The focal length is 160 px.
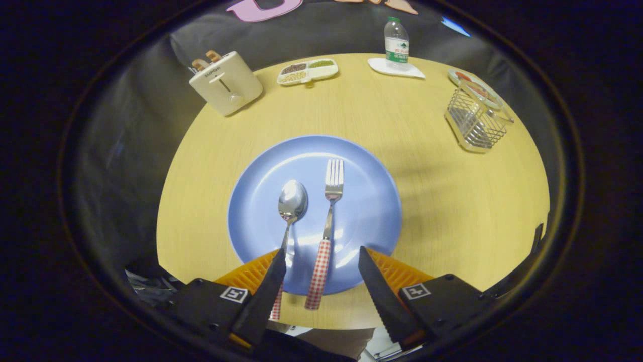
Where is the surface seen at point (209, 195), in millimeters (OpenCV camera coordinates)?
(-215, 16, 250)

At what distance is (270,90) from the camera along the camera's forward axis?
0.354 meters

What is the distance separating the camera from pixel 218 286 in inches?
2.56

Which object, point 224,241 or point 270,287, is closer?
point 270,287

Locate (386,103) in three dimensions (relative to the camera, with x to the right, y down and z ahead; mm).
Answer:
(114, -182, 260)

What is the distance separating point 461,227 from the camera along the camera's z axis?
6.30 inches

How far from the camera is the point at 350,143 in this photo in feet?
0.664

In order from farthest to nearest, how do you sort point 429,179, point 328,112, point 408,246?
point 328,112 > point 429,179 > point 408,246

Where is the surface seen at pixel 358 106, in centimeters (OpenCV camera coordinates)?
(6.0, -17.3, 26.8)

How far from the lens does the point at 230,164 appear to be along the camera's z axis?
0.881ft

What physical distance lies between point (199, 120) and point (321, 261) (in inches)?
23.55

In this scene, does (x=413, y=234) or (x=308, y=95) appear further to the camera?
(x=308, y=95)

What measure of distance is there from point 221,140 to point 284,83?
224mm

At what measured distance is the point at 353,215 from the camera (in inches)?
7.58

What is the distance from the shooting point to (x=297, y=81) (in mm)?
324

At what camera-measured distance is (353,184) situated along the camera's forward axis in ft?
0.675

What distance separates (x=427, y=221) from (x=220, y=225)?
0.303 metres

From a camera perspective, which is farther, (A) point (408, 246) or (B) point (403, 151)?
(B) point (403, 151)

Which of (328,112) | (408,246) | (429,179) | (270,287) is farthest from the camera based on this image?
(328,112)

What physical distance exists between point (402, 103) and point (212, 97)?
1.370ft

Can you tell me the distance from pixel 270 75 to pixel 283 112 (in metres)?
0.306

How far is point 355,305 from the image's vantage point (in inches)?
5.82

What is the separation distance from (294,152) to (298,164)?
0.86 inches
